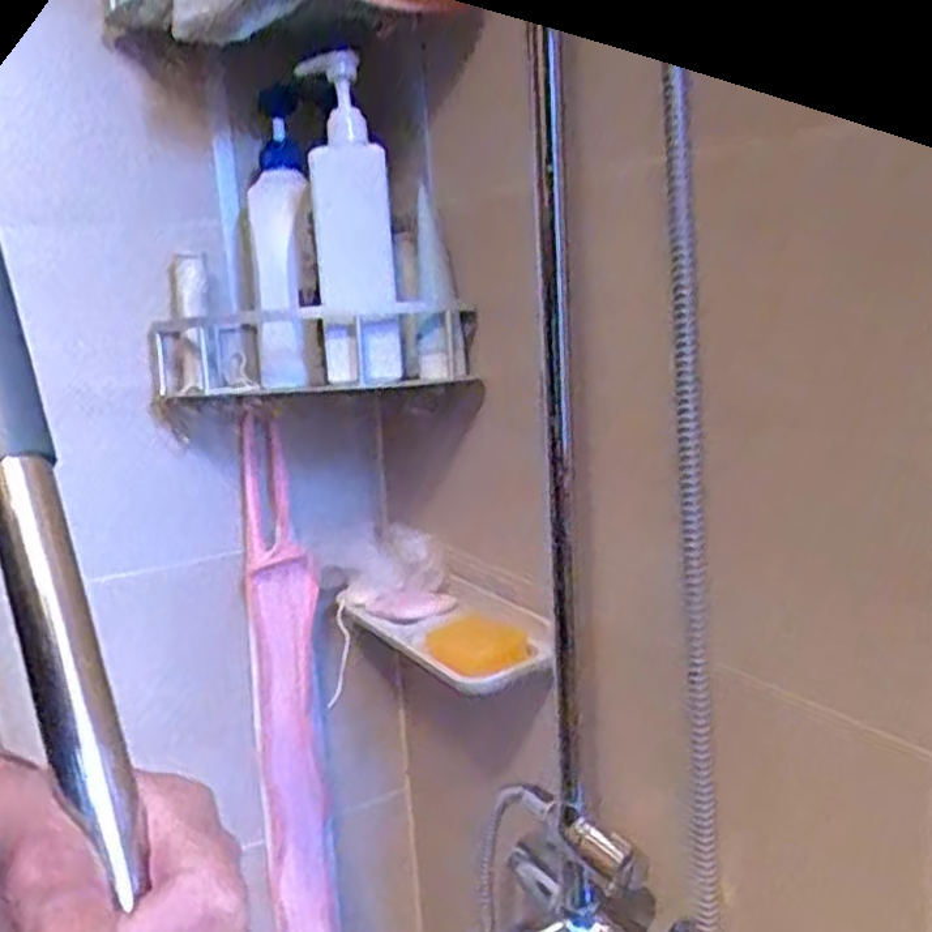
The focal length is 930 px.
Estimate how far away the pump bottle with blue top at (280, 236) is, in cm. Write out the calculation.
Edge pixels: (278, 87), (276, 388)
Real size ≈ 25.2 cm
Apparent size = √((278 - 276)² + (388 - 87)²) = 301 px
Depth = focal length · real size / apparent size = 930 · 25.2 / 301 = 77.9 cm
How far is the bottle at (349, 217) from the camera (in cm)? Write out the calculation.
Edge pixels: (334, 51), (369, 384)
Real size ≈ 26.2 cm
Apparent size = √((369 - 334)² + (384 - 51)²) = 335 px
Depth = focal length · real size / apparent size = 930 · 26.2 / 335 = 72.7 cm
